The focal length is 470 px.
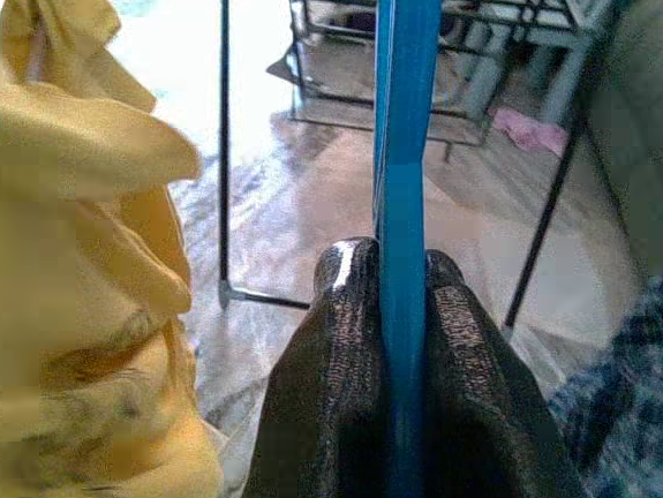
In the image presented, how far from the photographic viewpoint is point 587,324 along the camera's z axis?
942mm

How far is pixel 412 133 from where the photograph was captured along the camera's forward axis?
77mm

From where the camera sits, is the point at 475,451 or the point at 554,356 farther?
the point at 554,356

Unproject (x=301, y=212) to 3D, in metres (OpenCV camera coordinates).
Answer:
(-0.069, -0.083, 1.077)

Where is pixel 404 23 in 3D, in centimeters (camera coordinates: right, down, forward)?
(1.1, -3.4, 7.2)

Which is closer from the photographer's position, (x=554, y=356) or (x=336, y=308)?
(x=336, y=308)

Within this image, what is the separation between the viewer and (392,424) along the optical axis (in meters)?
0.07

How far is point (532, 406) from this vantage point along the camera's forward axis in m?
0.06

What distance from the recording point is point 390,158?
0.259 ft

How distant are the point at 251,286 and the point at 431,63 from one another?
0.90 metres

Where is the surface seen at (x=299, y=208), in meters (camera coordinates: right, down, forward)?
(-0.075, -0.094, 1.084)

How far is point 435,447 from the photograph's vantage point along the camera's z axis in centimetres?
6.2

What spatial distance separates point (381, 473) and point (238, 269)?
0.93 m

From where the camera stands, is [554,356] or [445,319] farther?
[554,356]

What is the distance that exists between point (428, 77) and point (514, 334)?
36.80 inches

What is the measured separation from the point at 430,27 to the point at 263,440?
6.4 centimetres

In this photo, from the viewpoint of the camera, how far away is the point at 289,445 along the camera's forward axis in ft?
0.19

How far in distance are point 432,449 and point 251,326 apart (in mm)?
866

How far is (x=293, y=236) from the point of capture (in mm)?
1032

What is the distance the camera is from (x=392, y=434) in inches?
2.60

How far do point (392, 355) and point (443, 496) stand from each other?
19 millimetres
